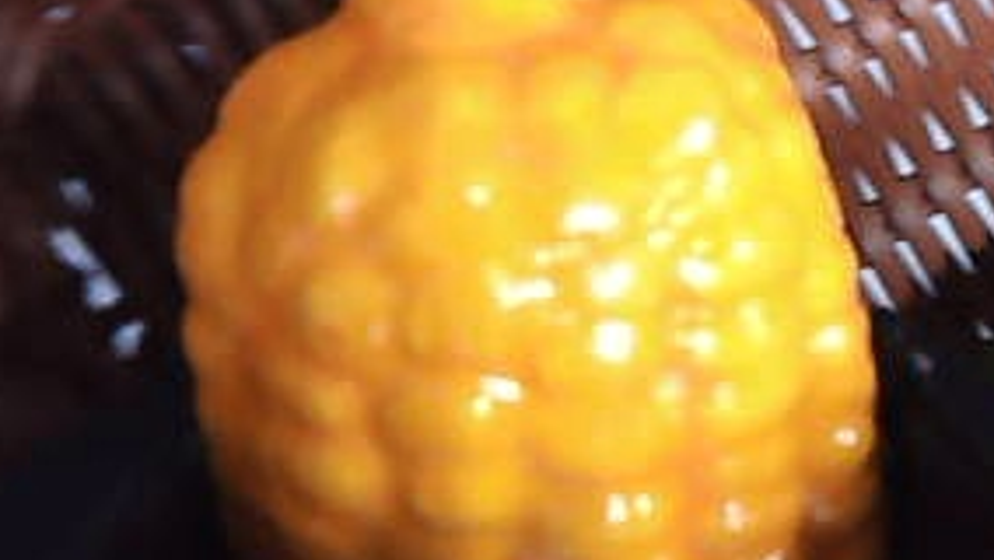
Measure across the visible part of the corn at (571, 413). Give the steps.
Physical size: about 4.7 cm
Edge pixels: (215, 469), (875, 366)
Size in pixels = sqrt((875 - 215)^2 + (469 - 366)^2) = 668 px
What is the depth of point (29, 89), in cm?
18.6
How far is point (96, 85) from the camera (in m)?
0.188
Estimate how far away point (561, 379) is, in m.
0.098
